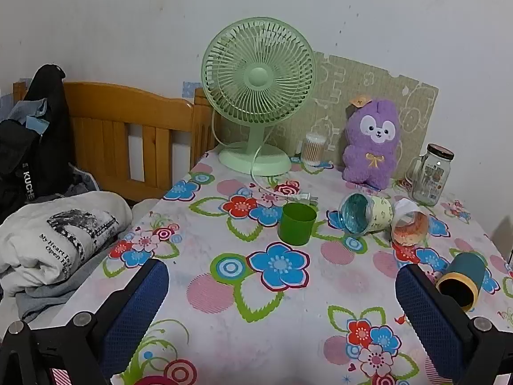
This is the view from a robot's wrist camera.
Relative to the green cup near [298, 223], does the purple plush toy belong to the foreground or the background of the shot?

the background

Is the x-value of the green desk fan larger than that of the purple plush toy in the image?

no

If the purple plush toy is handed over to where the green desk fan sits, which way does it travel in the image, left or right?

left

